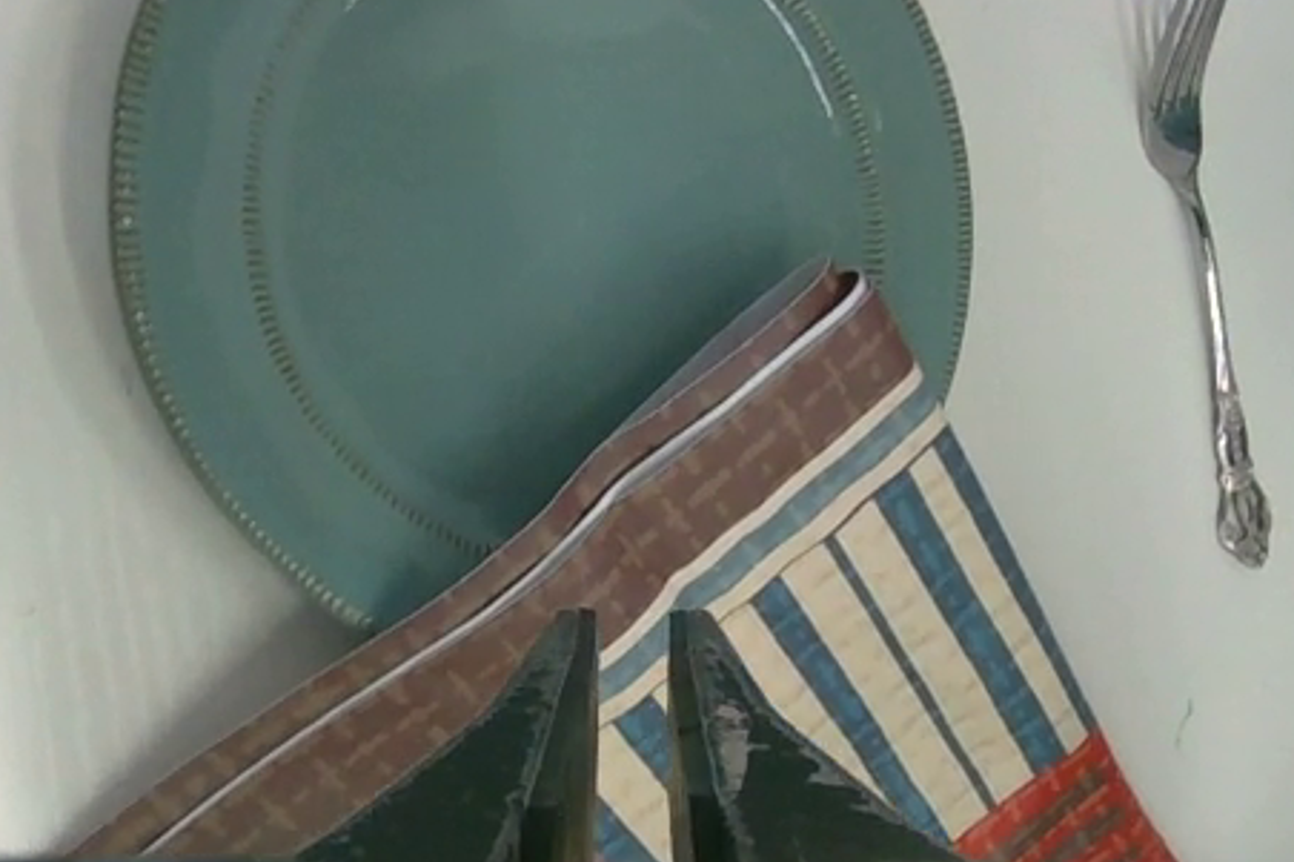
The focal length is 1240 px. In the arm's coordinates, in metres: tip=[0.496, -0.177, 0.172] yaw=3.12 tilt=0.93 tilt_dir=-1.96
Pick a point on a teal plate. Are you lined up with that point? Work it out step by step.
Teal plate: at (539, 78)
Spot straight below the gripper: (358, 530)
Offset right in the image ≈ 0.046 m
Offset up in the image ≈ 0.107 m
Image right, in the arm's axes = (cos(yaw), sin(yaw)) = (cos(3.12), sin(3.12)) = (-1.000, 0.022)
Image up, in the arm's axes = (-sin(yaw), cos(yaw)) = (-0.022, -1.000)
Move = offset right × image right + offset up × image up = 0.046 × (-1.000, 0.022) + 0.107 × (-0.022, -1.000) = (-0.048, -0.106) m
New position = tip + move = (0.496, -0.177) + (-0.048, -0.106) = (0.448, -0.283) m
Length of the move = √((-0.048)² + (-0.106)²) = 0.116 m
Lined up (within 0.02 m)? 0.116 ≥ 0.02, so no
